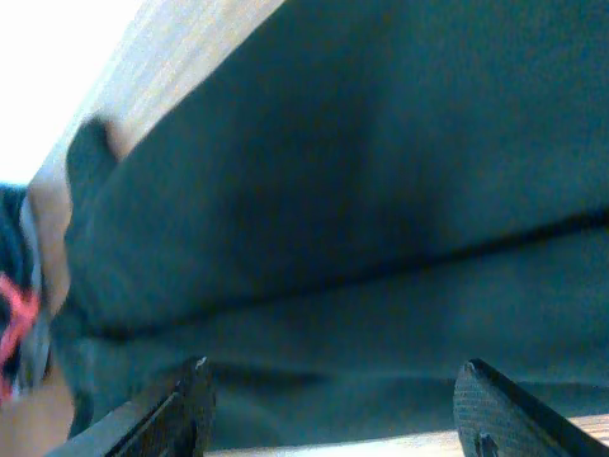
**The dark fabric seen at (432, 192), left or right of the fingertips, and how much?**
4.9 centimeters right.

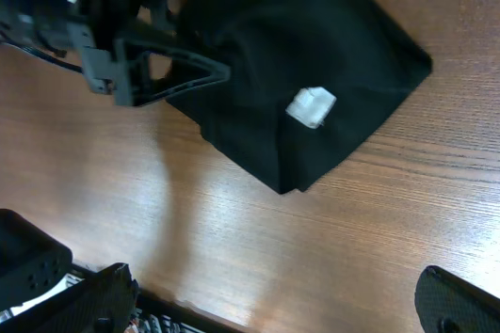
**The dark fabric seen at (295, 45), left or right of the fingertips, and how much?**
1.6 centimeters right.

